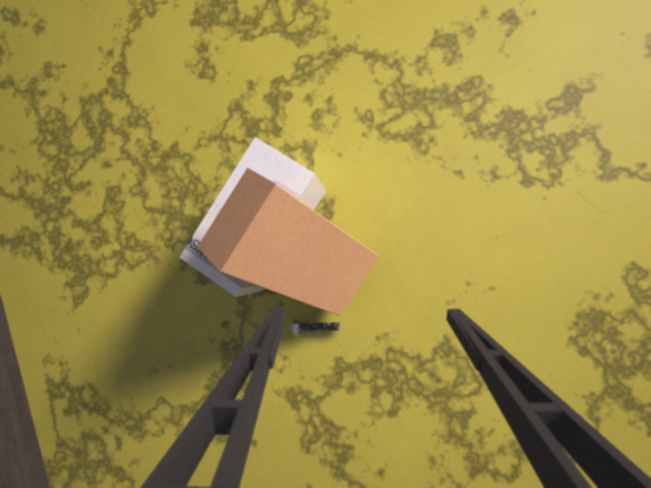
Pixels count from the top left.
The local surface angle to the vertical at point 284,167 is 90°.
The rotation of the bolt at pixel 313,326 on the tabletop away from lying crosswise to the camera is 2°.
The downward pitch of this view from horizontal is 81°.
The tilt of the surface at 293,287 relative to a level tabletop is 56°.
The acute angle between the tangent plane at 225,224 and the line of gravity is 56°.
